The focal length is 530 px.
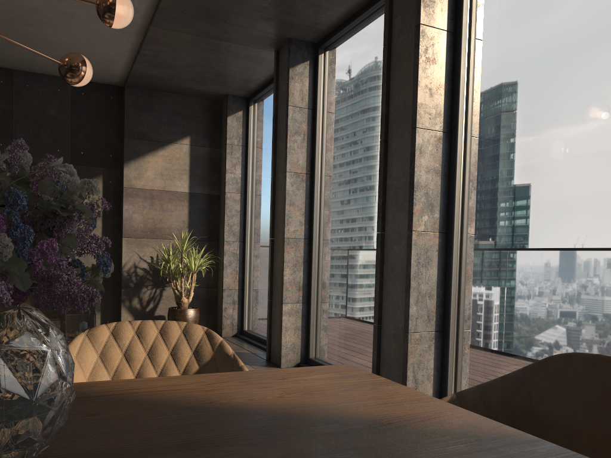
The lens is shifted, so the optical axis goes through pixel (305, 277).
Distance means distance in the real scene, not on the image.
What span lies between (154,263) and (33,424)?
243 inches

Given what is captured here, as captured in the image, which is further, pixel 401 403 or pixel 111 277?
pixel 111 277

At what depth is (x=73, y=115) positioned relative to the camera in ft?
20.4

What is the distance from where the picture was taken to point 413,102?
3.10 metres

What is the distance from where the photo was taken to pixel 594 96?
238 cm

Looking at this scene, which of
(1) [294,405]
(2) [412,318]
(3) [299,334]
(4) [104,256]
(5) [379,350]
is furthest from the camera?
(3) [299,334]

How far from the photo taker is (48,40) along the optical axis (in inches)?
201

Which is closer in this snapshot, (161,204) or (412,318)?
(412,318)

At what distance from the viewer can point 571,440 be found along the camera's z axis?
45.8 inches

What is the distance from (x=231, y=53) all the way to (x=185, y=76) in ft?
3.07

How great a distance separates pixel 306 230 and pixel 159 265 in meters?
2.15

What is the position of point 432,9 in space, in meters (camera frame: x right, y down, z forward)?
(0.75, -1.57, 3.08)

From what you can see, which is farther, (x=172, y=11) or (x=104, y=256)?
(x=172, y=11)

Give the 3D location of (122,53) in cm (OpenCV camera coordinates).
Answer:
(-187, -229, 538)

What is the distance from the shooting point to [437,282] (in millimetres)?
3189

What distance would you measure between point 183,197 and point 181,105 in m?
1.14

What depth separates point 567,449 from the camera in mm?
740

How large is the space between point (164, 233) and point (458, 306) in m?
4.38

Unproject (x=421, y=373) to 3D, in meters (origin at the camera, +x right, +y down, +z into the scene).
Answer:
(0.70, 0.58, 3.17)

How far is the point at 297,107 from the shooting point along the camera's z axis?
15.8 ft

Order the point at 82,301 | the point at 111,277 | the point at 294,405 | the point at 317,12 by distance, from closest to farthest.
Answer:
the point at 82,301
the point at 294,405
the point at 317,12
the point at 111,277

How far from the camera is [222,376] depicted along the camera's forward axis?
1.12m

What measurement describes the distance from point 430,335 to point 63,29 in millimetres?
4304
